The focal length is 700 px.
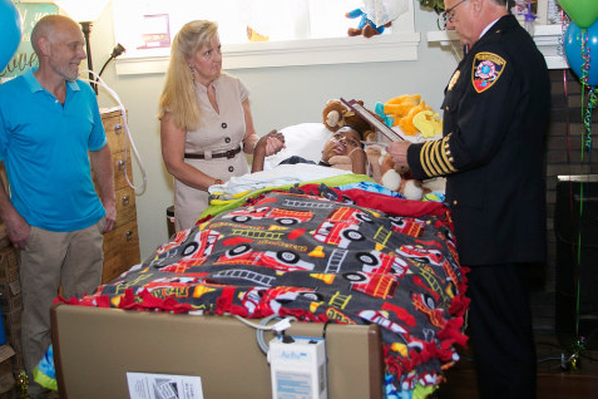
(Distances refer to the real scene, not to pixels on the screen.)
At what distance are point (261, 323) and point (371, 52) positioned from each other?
113 inches

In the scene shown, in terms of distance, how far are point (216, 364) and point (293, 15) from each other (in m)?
3.06

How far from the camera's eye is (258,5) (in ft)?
14.4

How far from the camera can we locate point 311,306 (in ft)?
5.57

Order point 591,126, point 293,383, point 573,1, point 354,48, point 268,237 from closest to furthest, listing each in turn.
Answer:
point 293,383, point 268,237, point 573,1, point 591,126, point 354,48

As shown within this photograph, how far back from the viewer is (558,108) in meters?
3.61

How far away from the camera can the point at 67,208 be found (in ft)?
9.73

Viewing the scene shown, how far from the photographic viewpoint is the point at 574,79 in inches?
140

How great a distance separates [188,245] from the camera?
2187mm

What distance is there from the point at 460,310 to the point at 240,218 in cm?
76

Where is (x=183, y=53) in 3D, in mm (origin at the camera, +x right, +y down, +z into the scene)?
(-511, -647, 3085)

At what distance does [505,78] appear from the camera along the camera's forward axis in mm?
2209

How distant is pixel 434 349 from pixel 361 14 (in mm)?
2860

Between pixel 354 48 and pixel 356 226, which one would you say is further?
pixel 354 48

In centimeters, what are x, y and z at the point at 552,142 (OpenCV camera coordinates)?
(132, -30, 362)

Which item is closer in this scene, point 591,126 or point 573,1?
point 573,1

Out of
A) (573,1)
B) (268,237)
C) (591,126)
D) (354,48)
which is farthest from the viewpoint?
(354,48)

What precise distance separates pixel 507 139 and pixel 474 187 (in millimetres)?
190

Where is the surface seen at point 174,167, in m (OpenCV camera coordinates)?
(-0.56, -0.14, 3.14)

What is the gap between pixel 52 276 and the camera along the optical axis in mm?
3001

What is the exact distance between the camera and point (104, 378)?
6.09 feet

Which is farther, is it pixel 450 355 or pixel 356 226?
pixel 356 226

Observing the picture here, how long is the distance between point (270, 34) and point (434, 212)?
2.26 meters
